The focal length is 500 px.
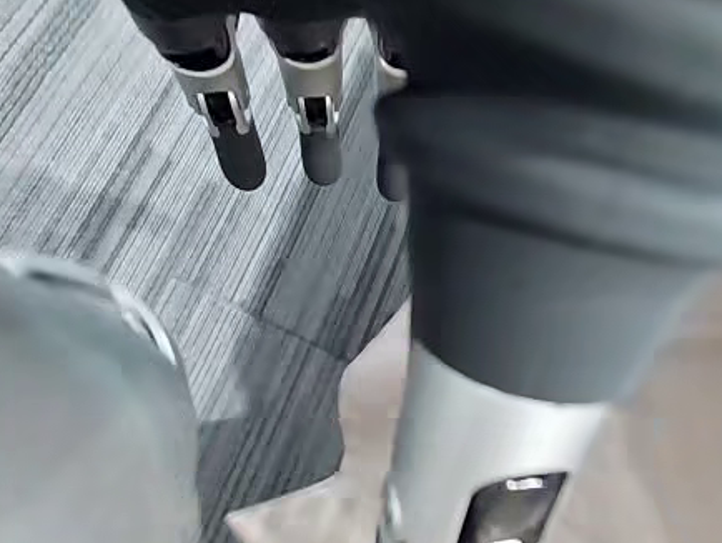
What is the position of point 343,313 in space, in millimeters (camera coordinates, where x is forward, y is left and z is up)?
(664, 24, -57)

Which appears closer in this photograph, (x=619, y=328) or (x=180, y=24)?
(x=619, y=328)

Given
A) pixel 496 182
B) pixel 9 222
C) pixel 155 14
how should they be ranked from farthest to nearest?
pixel 9 222, pixel 155 14, pixel 496 182

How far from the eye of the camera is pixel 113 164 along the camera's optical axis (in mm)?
564

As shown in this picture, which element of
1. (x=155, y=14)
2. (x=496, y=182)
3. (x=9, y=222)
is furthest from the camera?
(x=9, y=222)

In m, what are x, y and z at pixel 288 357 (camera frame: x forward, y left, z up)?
(0.614, 0.090, -0.106)

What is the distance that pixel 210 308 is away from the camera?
579 millimetres

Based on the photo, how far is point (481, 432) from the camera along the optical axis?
65 millimetres

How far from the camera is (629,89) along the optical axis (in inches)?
1.94

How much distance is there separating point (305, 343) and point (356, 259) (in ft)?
0.462

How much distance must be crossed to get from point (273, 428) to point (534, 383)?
0.568m

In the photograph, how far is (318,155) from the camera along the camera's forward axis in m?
0.197

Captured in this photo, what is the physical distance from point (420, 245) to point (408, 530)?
0.046m

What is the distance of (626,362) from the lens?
0.208 feet

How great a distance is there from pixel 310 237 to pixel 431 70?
0.610 m

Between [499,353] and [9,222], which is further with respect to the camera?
[9,222]

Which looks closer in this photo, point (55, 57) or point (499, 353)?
point (499, 353)

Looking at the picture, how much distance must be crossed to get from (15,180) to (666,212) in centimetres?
60.8

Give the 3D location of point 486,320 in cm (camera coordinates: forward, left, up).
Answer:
(6.0, -1.5, -0.6)

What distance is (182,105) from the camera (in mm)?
617

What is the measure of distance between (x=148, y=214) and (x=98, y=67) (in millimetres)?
176

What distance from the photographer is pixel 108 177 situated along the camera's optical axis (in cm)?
55.9

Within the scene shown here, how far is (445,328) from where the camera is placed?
0.064 metres
